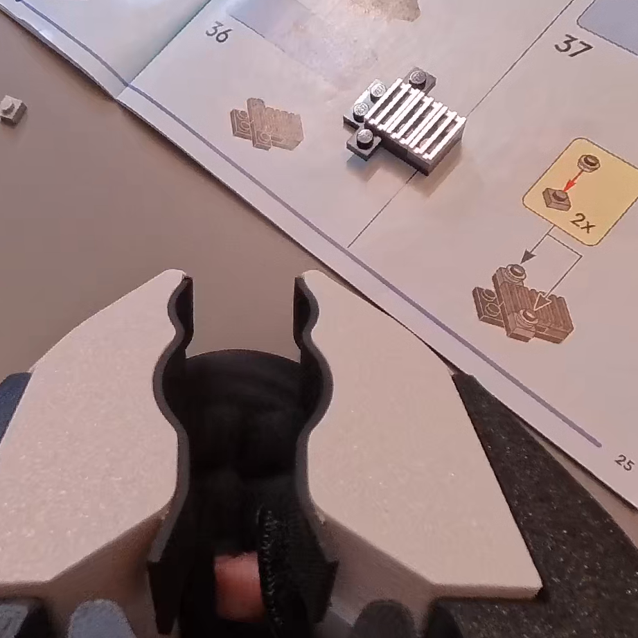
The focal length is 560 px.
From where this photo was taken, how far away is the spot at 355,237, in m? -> 0.168
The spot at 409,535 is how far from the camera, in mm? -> 71
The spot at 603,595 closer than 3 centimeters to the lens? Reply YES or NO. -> NO
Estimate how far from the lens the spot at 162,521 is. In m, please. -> 0.069
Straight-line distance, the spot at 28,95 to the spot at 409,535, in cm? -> 20.4
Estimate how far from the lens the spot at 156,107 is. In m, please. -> 0.185
